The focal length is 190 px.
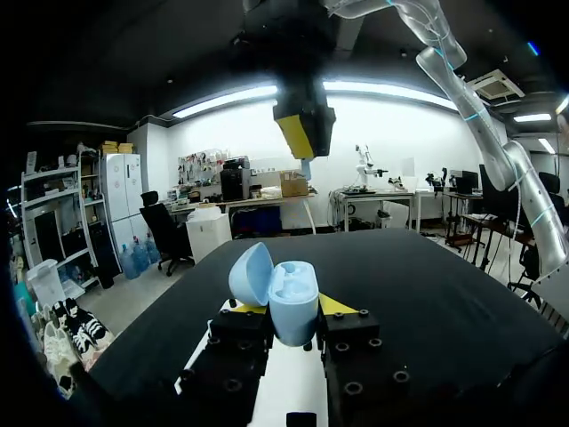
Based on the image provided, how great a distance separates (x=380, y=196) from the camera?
2.082m

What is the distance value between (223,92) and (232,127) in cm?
68.9

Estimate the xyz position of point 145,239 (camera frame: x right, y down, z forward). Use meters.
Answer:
(-2.645, 0.272, 2.464)

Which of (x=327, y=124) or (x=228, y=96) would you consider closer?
(x=327, y=124)

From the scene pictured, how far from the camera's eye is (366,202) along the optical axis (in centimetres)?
299.5

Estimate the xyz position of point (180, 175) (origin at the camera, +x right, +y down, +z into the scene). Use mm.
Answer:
(-2289, -949, 3087)

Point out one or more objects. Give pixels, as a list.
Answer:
- case (283, 298)

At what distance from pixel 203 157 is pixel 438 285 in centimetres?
363.5

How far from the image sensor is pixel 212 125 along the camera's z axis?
2884 millimetres

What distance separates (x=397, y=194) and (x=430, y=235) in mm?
1257

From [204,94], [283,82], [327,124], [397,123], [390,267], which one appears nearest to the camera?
[283,82]

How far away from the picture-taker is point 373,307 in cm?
25.2

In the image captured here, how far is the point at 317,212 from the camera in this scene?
3.114 meters

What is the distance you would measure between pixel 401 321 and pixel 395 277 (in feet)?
0.431

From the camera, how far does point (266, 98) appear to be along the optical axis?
2746mm

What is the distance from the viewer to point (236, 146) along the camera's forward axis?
9.647 ft

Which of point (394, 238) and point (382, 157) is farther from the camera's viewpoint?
point (382, 157)

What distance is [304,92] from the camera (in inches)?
4.74
